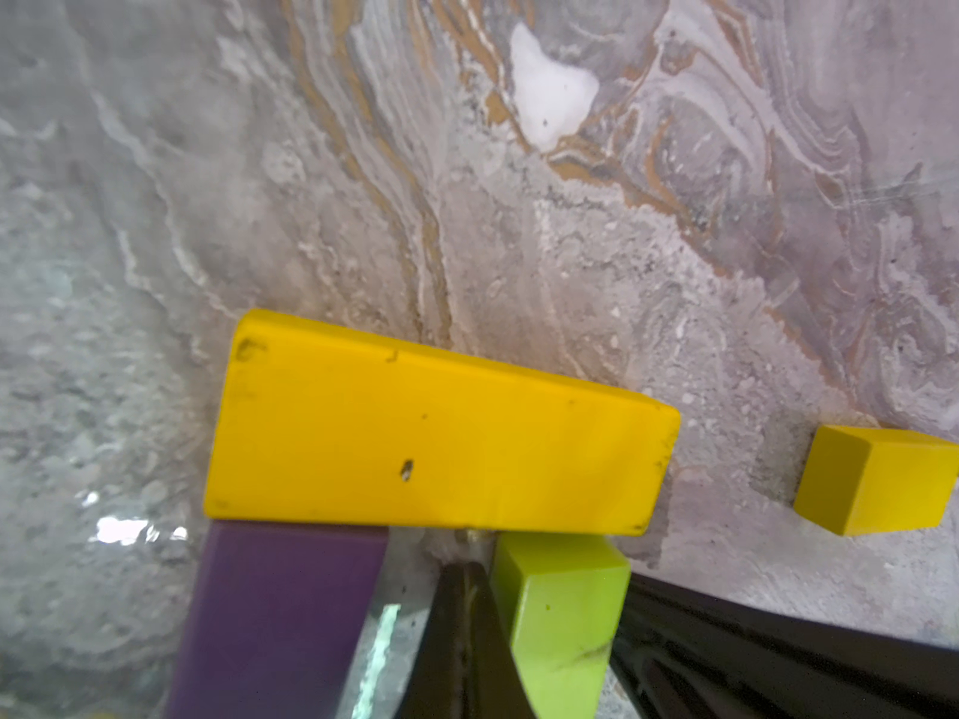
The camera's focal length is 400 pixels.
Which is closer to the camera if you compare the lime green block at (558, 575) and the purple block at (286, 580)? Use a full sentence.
Out of the lime green block at (558, 575) and the purple block at (286, 580), closest to the camera is the purple block.

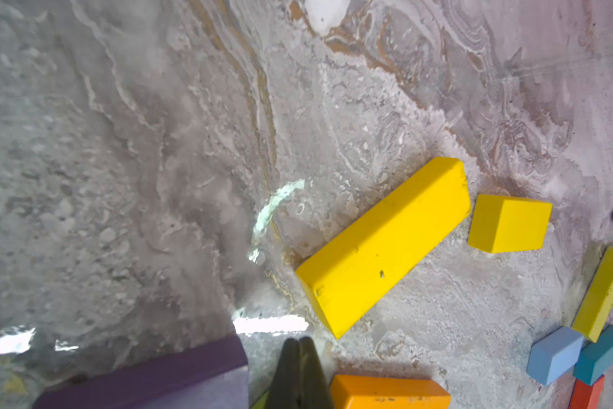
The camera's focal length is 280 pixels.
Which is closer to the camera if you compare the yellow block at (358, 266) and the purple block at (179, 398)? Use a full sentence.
Out of the yellow block at (358, 266) and the purple block at (179, 398), closest to the camera is the purple block.

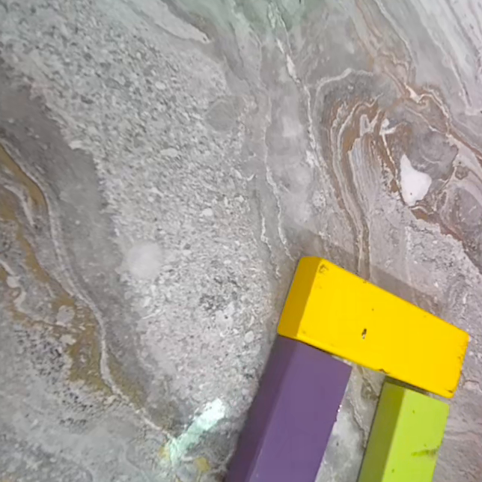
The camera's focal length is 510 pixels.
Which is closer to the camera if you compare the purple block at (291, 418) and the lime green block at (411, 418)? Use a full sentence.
Out of the purple block at (291, 418) and the lime green block at (411, 418), closest to the camera is the purple block.

